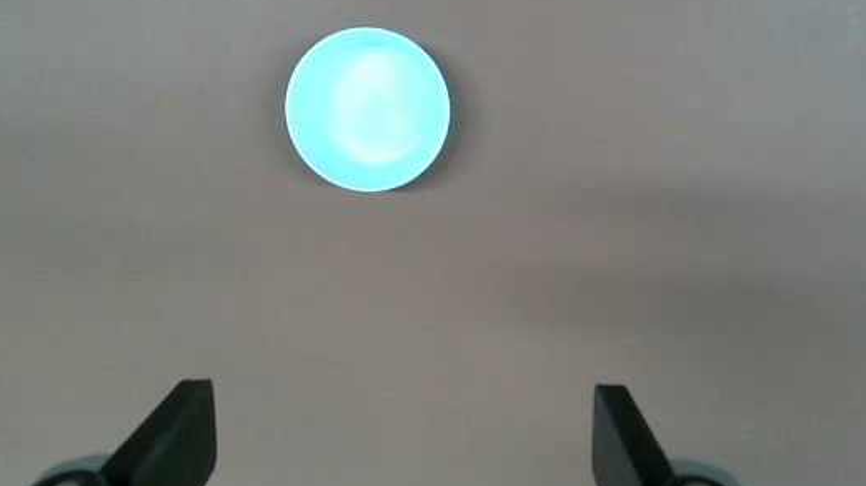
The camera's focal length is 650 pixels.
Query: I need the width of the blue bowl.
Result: I'd put it at 0.122 m.
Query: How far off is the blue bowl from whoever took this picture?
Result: Somewhere near 0.505 m.
